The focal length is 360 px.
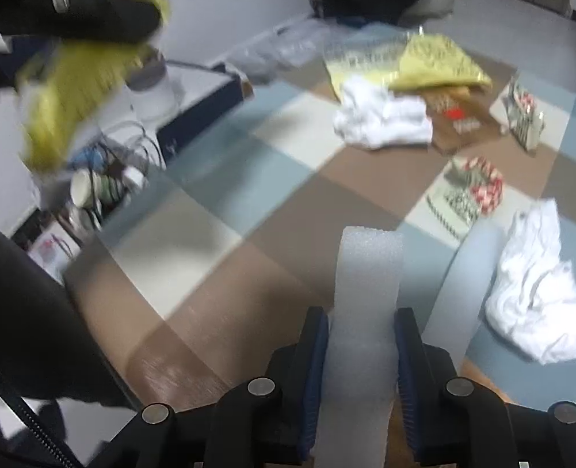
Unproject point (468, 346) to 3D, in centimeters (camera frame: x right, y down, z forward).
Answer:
(7.8, 5.1, 13.6)

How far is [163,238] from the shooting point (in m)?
0.196

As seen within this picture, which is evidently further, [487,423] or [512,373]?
[512,373]

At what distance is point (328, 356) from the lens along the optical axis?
0.348ft

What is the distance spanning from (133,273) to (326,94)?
7.28 inches

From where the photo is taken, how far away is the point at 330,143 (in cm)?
22.2

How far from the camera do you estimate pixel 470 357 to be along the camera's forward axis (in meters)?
0.133

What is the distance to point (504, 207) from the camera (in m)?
0.174

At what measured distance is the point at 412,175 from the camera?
0.197 m

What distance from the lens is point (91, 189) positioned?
24.40 inches

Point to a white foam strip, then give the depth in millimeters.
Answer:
(361, 316), 110 millimeters

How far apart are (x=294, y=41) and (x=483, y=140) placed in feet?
2.951

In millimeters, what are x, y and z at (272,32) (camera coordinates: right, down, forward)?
(-85, -706, 1115)

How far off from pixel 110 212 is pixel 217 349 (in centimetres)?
61.7

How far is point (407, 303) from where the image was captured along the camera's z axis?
15.3 cm

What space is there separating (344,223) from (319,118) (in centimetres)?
9.2

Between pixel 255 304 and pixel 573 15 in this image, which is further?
pixel 573 15

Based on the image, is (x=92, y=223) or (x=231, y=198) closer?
(x=231, y=198)
